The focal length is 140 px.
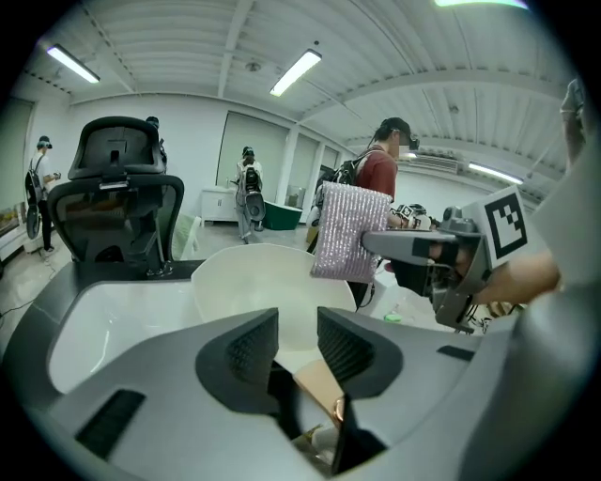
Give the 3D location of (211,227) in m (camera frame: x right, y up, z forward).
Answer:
(-1.791, 0.215, 2.578)

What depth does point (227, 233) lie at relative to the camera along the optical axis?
2504mm

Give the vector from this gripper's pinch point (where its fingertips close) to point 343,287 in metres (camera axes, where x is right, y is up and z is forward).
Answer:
(0.085, -0.052, 0.180)

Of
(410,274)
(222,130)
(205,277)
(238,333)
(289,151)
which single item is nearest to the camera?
(238,333)

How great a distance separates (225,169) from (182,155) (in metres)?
0.965

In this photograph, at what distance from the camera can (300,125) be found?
3.034 m

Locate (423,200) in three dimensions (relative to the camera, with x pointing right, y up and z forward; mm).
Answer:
(3428, 1062, 3154)

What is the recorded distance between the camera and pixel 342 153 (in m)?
3.892

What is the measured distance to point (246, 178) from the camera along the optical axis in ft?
6.269

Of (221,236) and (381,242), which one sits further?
(221,236)

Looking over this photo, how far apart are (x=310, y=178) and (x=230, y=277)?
4022 millimetres

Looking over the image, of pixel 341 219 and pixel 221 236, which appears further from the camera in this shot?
pixel 221 236

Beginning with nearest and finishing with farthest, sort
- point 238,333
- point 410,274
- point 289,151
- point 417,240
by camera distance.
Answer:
point 238,333 → point 417,240 → point 410,274 → point 289,151

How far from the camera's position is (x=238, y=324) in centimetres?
7.5

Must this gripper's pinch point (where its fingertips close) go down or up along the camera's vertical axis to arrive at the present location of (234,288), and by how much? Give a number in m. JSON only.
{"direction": "down", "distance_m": 0.065}

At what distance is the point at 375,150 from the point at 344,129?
11.100 ft

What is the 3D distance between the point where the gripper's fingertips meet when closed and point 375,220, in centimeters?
12.3

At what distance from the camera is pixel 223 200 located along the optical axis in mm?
2550

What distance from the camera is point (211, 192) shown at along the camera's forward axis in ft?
7.820

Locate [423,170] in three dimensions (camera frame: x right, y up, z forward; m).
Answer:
(3.382, 1.866, 2.914)

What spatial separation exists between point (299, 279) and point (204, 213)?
2.865 metres

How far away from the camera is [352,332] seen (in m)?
0.068

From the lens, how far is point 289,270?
1.279 feet

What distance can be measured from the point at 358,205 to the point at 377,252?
0.059 meters

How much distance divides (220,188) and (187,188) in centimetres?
76.6

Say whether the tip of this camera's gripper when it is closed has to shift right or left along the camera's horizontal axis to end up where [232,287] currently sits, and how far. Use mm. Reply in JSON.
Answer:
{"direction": "left", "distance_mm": 167}

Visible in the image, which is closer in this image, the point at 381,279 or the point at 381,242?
the point at 381,242
